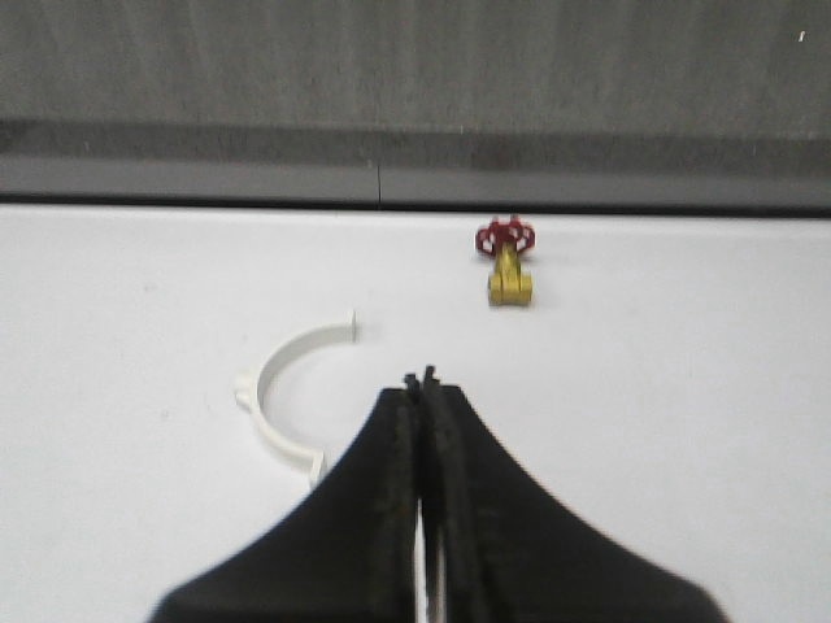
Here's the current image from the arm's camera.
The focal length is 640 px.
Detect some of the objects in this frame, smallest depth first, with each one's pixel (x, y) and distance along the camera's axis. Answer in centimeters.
1. white curved plastic part: [251, 386], 44.1 cm
2. brass valve with red handle: [504, 242], 54.2 cm

